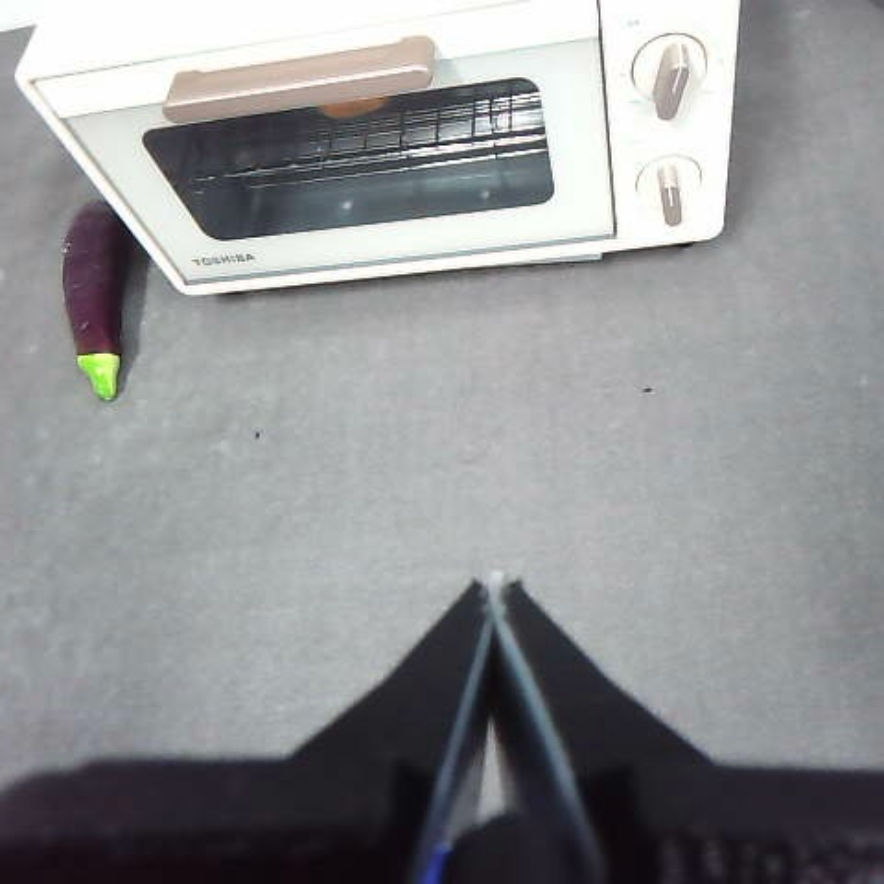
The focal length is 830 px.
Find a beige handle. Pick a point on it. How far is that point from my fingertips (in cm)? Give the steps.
Where the fingertips would meet: at (500, 599), depth ≈ 13.4 cm
Beige handle: at (301, 80), depth ≈ 39.4 cm
Ahead = object depth - fingertip depth = 39.4 - 13.4 = 26.0 cm
Right of the fingertips ≈ -9.4 cm
Down from the fingertips ≈ -19.6 cm
Straight-line distance = sqrt(ahead^2 + right^2 + down^2) = sqrt(26.0^2 + (-9.4)^2 + (-19.6)^2) = 33.9 cm
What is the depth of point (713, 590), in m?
0.434
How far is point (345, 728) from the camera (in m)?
0.085
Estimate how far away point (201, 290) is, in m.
0.554
